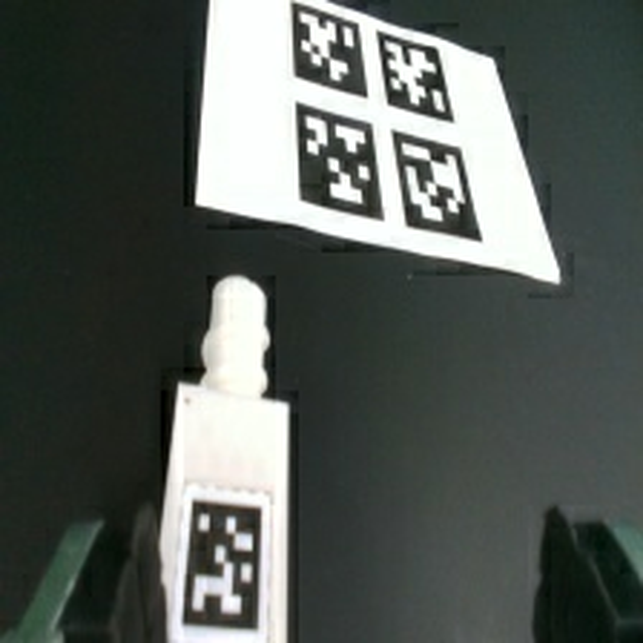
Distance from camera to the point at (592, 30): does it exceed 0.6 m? no
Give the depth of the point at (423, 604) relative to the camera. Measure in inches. 6.8 in
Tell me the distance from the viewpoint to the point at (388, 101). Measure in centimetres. 29.1 cm
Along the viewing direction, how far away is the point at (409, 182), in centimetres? 26.5 cm
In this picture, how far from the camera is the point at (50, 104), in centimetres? 21.5 cm
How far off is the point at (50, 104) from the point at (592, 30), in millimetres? 443 mm
